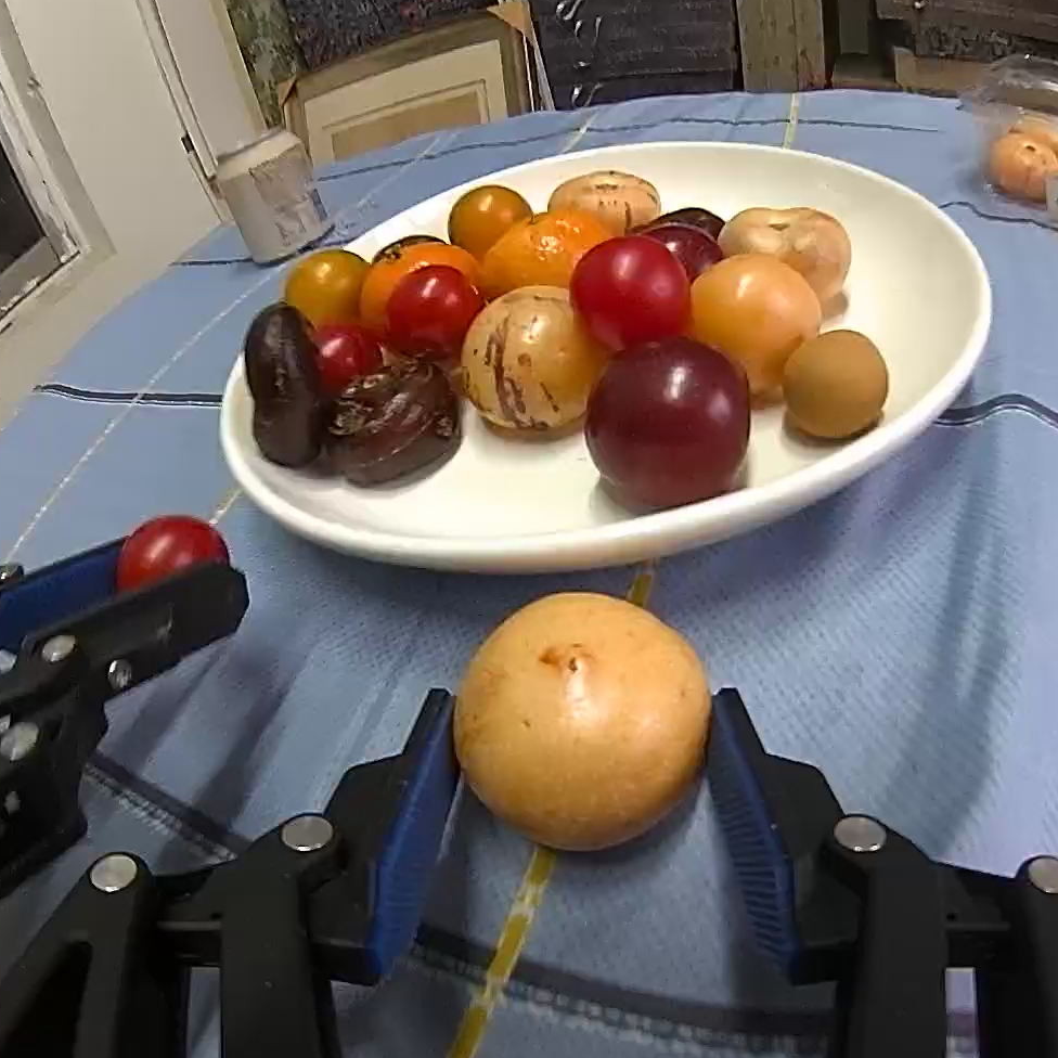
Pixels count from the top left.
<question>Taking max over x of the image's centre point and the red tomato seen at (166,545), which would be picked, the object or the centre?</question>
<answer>The centre.</answer>
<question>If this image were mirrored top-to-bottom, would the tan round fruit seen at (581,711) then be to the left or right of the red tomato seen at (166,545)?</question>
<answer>Right.</answer>
